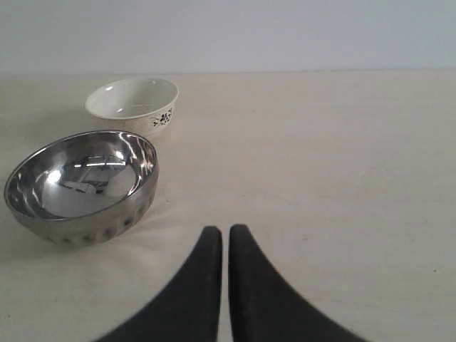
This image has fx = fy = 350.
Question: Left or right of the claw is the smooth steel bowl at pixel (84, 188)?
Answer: left

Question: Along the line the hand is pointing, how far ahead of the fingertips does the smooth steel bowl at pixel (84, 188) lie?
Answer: Close to 0.230 m.

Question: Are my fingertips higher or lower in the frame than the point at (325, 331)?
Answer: In the frame, the fingertips appear higher than the point at (325, 331).

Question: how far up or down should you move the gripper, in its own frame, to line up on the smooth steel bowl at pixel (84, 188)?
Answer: It's 0.086 m down.

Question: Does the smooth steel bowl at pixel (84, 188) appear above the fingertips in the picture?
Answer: Yes.

